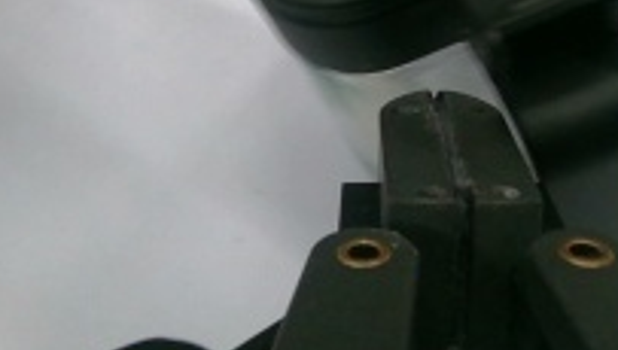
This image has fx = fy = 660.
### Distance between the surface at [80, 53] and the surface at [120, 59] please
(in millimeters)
15

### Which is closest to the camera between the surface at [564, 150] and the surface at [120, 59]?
surface at [564, 150]

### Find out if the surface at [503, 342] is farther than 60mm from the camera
yes

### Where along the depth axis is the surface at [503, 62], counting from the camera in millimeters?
93

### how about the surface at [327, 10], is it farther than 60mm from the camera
yes

